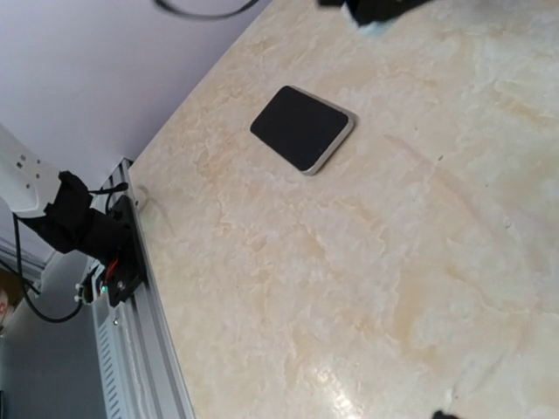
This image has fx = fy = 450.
Input: Tell me the distance from the viewpoint to the point at (160, 297). I need it in inches.
Output: 19.8 inches
Input: Quick one: depth of the point at (247, 337)? I need it in inches.
Output: 15.1 inches
Input: Depth of the point at (31, 319) minus depth of the point at (258, 113)? I need it in inches.
Output: 8.5 inches
Input: Quick sanity check: the point at (438, 97) more than 8 inches out from the camera? (yes/no)
Output: yes
Input: How far back from the lens is the point at (189, 193)? I need it in inches.
Output: 22.3 inches
Input: Please report the distance between the lens and the point at (77, 268). I need it in inches.
Output: 27.7 inches
